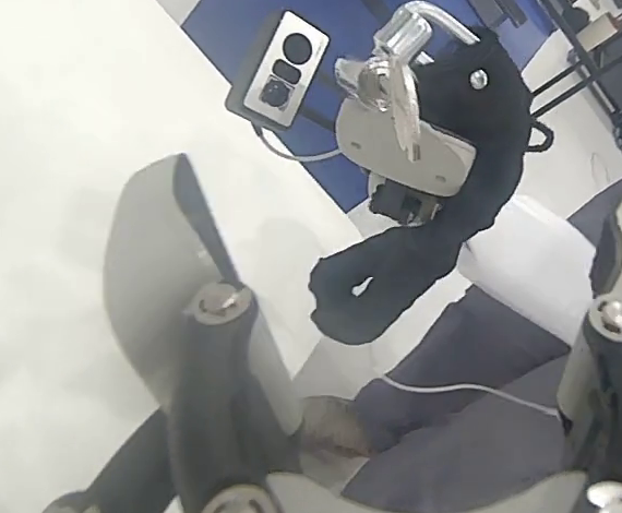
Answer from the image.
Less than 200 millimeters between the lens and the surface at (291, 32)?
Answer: No.
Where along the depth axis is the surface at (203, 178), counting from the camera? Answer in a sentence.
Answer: Its depth is about 543 millimeters.
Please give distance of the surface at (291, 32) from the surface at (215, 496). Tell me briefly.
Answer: About 273 millimeters.
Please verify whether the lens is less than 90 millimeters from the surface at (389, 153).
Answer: No.
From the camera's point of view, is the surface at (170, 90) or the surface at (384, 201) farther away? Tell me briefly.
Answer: The surface at (170, 90), I'd say.
